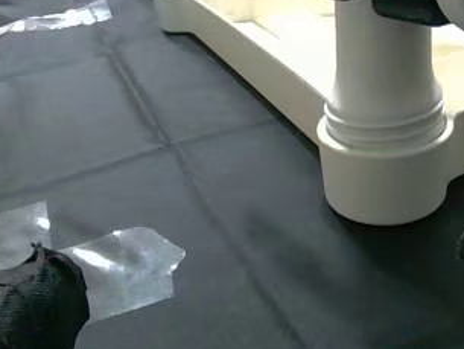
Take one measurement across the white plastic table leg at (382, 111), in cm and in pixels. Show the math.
True span ~ 5.0 cm
Endpoints: (324, 111), (446, 111)
Apparent span = 446 - 324 = 122 px
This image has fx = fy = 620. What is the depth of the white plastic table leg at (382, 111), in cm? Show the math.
Distance = focal length * true span / apparent span = 620 * 5.0 / 122 = 25.4 cm
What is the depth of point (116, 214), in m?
0.312
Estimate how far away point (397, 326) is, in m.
0.221
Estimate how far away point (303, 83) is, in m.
0.323
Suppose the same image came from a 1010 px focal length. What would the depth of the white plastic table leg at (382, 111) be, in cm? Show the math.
Distance = focal length * true span / apparent span = 1010 * 5.0 / 122 = 41.4 cm
